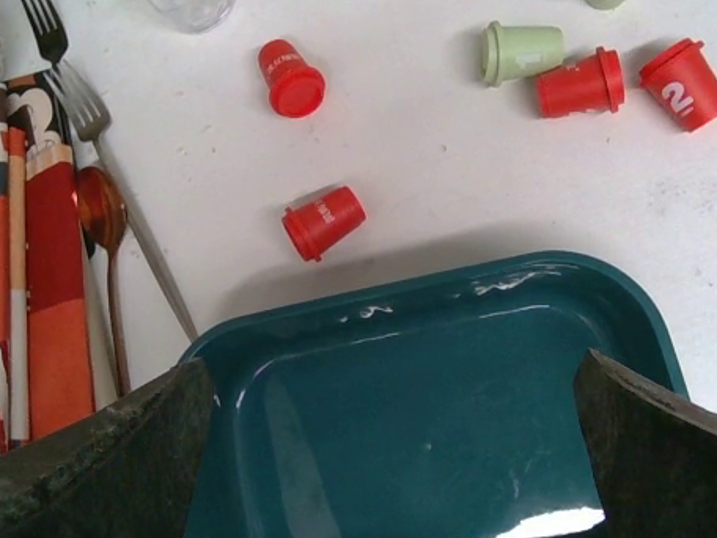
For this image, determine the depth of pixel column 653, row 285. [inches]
13.2
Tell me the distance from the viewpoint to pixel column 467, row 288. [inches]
12.2
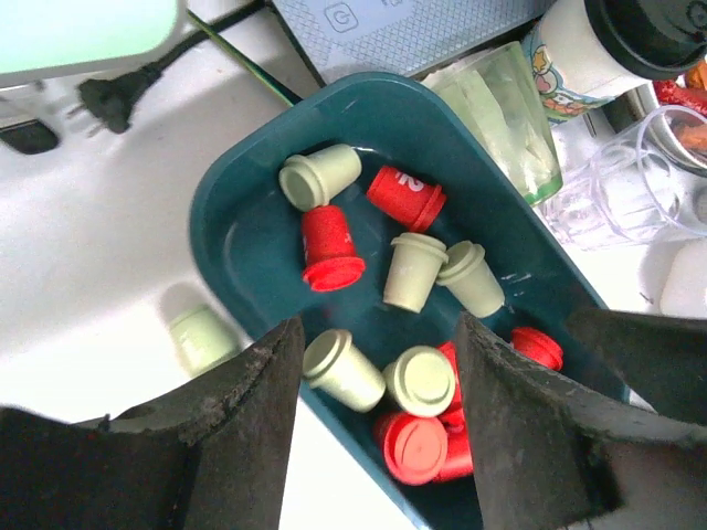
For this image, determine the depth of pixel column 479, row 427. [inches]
4.3
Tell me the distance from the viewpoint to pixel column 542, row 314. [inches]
11.3
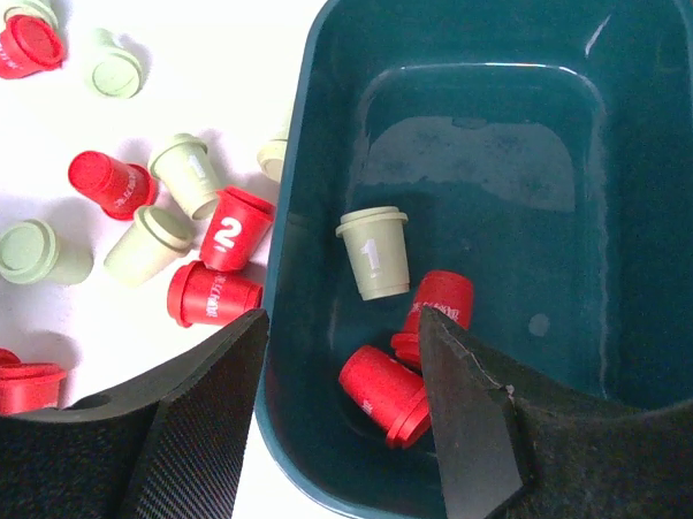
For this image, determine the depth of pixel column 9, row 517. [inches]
1.7
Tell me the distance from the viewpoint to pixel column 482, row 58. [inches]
10.1
